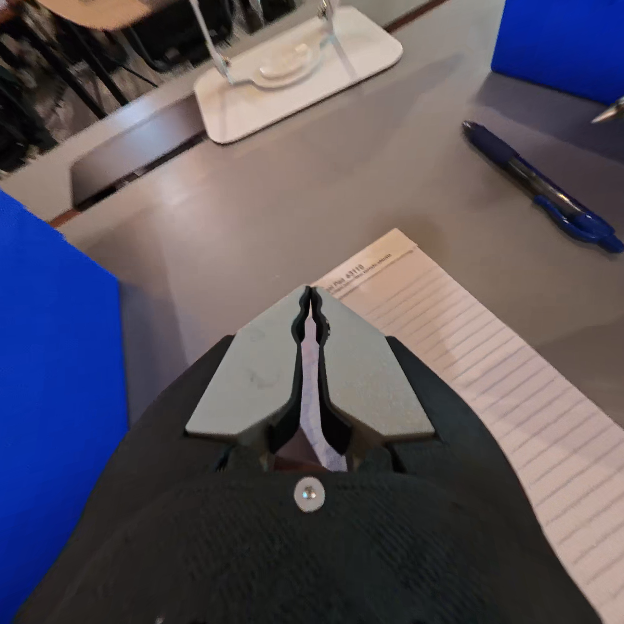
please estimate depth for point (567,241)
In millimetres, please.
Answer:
Maybe 160 millimetres.
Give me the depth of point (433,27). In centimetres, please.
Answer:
28 centimetres.
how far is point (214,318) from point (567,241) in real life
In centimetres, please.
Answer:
About 24 centimetres.
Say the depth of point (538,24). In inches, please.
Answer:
About 7 inches from the camera.
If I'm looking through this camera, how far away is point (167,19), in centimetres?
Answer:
I'd estimate 124 centimetres.
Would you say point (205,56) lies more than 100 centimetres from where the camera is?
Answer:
Yes
